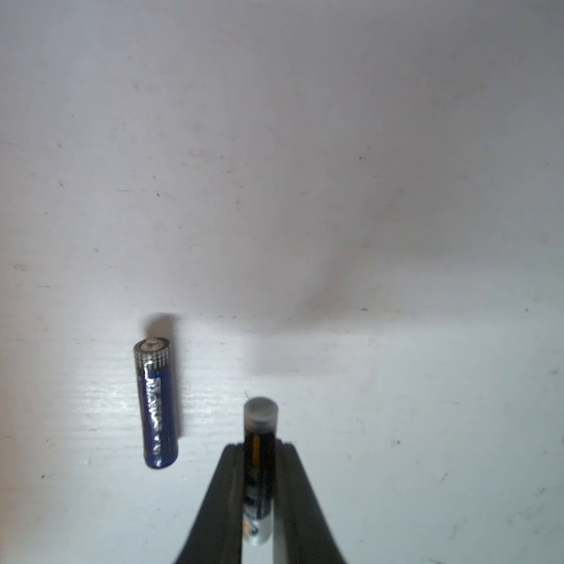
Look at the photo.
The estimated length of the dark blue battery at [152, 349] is 49 mm.
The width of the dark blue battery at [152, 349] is 12 mm.
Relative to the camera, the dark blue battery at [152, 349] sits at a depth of 114 mm.
